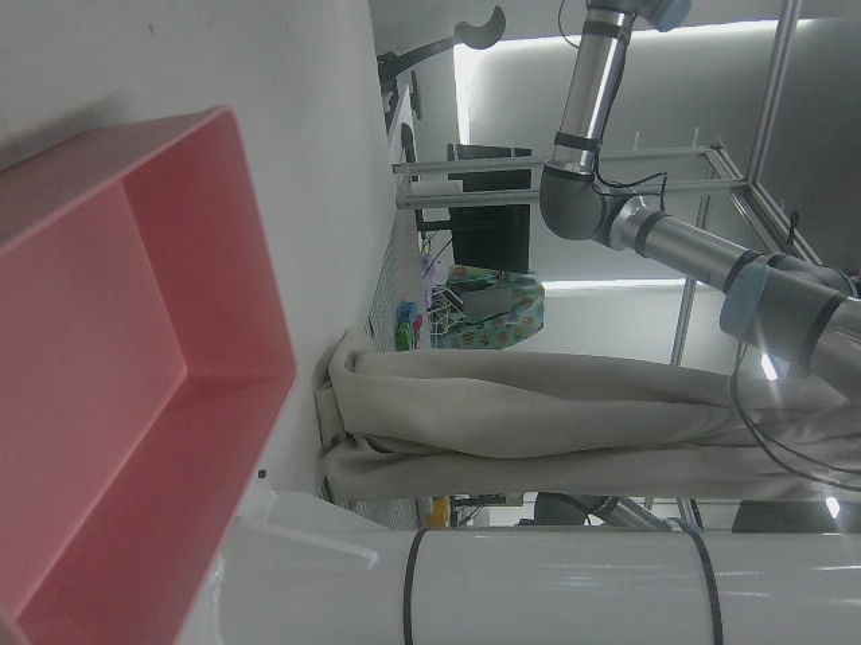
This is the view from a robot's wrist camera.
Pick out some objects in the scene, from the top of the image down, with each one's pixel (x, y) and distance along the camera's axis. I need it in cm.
pink plastic box: [147, 363]; 50.0 cm
beige cloth: [443, 421]; 90.1 cm

